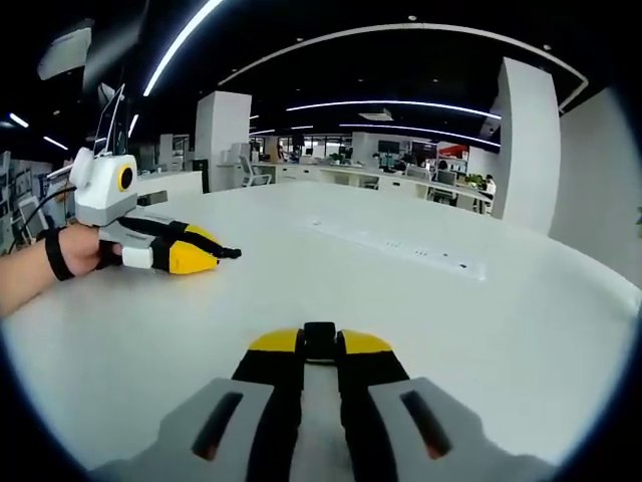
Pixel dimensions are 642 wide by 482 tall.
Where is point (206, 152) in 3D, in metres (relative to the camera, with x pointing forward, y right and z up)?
(3.798, -2.479, 1.892)

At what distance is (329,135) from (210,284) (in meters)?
5.041

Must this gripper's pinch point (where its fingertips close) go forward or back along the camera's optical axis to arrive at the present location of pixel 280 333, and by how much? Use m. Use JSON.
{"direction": "back", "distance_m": 0.024}

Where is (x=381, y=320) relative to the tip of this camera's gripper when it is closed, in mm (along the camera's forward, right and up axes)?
(7, 31, -1)

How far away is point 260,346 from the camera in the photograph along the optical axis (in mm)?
89

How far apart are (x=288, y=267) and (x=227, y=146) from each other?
466.0cm

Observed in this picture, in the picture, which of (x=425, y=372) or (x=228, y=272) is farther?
(x=228, y=272)

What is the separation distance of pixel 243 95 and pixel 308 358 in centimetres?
521.7

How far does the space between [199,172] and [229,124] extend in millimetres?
2936

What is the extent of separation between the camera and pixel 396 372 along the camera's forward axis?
0.070 m

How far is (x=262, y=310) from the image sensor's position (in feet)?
0.457

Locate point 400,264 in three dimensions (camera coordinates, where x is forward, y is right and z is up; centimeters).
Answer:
(21.7, 8.7, -2.7)

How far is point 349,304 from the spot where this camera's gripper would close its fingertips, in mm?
27

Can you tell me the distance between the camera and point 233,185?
13.773 ft

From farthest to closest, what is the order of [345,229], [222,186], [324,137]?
[324,137]
[222,186]
[345,229]

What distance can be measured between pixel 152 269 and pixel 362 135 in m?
4.917

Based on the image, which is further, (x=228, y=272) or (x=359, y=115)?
(x=359, y=115)

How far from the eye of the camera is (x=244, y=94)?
3.733 metres

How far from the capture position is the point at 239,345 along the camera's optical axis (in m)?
0.106

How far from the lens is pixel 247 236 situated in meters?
0.274

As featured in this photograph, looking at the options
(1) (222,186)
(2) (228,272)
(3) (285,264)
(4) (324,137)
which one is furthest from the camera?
(4) (324,137)

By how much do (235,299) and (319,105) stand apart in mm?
5009

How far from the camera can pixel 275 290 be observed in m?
0.164

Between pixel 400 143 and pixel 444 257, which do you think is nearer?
pixel 444 257

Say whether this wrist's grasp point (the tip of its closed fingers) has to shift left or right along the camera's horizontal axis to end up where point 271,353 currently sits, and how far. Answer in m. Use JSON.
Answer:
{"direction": "left", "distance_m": 0.034}

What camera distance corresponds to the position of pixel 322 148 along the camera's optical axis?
15.333 feet

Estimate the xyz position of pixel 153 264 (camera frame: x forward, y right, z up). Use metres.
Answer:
(0.142, -0.147, -0.022)
